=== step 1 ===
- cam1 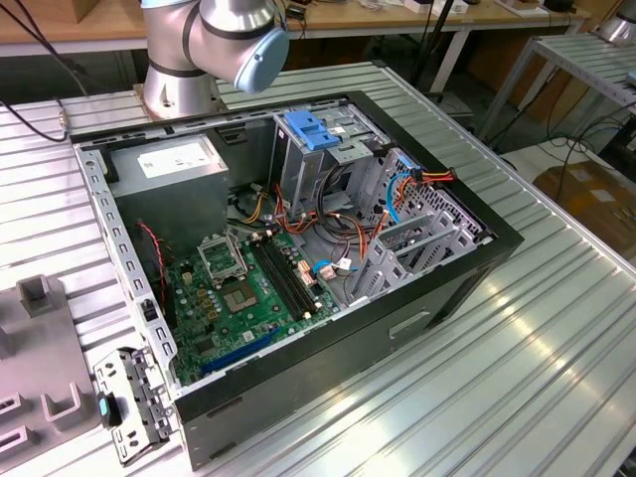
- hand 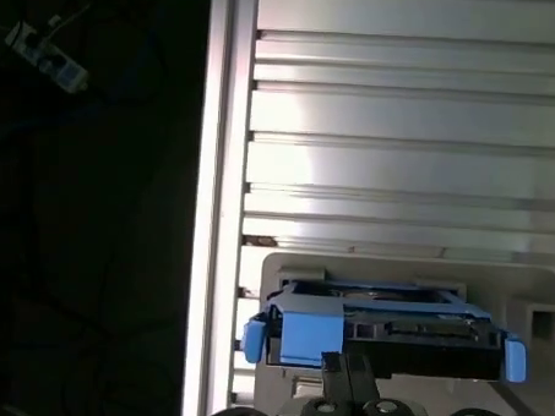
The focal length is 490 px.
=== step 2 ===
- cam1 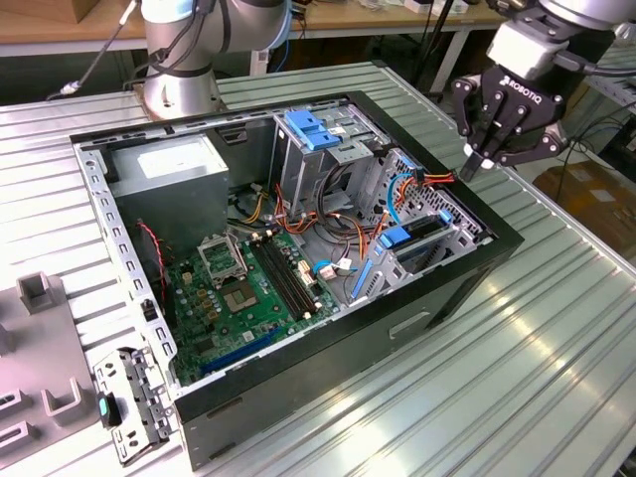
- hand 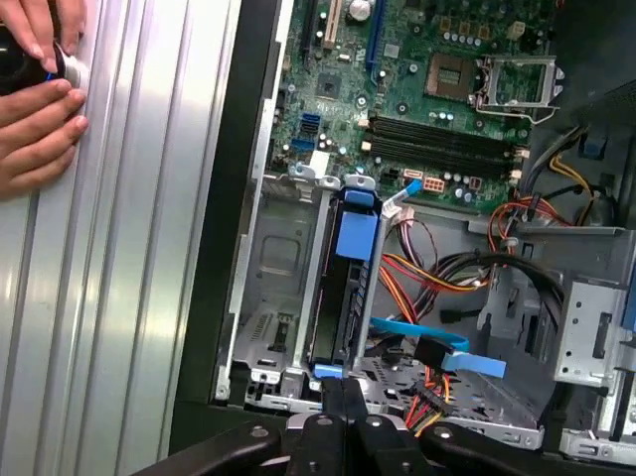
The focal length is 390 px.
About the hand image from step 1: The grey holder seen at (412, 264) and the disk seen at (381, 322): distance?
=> Around 15.4 cm, point to point.
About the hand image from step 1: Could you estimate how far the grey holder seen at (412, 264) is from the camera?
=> Its depth is about 35.3 cm.
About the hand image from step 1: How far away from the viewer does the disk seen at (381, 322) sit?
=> Looks like 20.9 cm.
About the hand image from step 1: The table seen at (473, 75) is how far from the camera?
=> 35.3 cm.
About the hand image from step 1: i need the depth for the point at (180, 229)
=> 122.8 cm from the camera.
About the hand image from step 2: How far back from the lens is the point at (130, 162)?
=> 38.1 cm, roughly.
